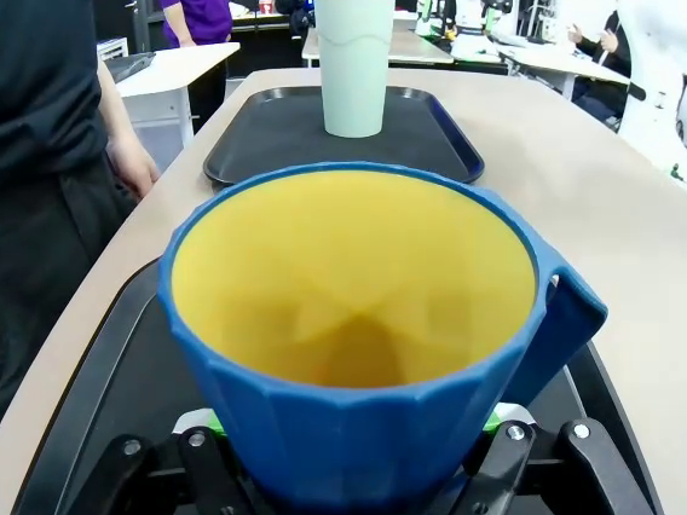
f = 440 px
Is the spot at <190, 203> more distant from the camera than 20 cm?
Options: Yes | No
Yes
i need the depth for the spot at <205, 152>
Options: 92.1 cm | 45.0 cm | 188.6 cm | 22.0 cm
45.0 cm
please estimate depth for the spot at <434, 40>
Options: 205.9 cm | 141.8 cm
205.9 cm
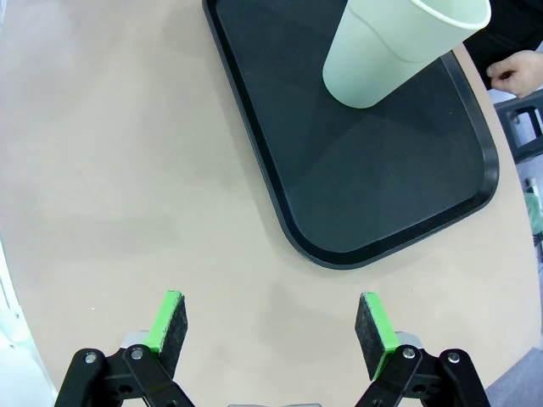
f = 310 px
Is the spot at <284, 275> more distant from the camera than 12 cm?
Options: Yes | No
Yes
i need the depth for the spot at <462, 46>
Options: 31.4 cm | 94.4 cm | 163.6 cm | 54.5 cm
31.4 cm
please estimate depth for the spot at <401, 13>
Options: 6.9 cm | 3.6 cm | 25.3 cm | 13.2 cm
13.2 cm
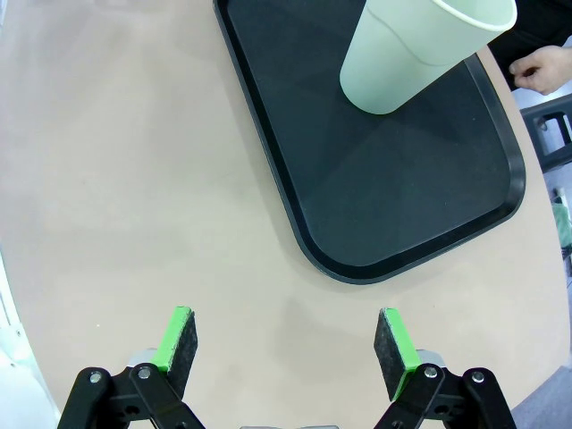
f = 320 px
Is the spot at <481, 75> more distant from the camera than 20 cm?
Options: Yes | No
Yes
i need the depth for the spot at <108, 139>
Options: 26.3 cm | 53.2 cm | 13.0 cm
26.3 cm
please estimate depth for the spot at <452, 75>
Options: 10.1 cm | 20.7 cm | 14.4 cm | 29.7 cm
29.7 cm
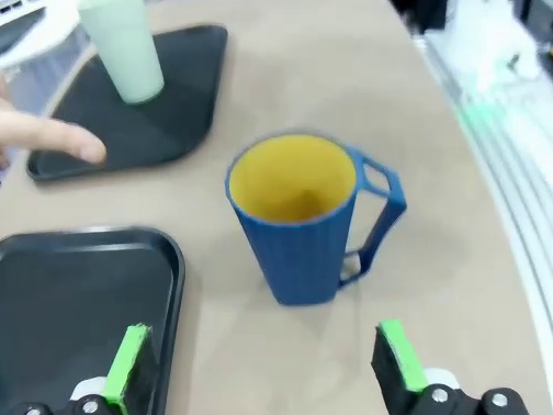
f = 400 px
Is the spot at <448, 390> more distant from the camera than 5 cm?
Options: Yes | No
Yes
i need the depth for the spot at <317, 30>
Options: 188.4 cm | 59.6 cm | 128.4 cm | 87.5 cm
59.6 cm
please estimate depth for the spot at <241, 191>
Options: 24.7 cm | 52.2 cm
24.7 cm
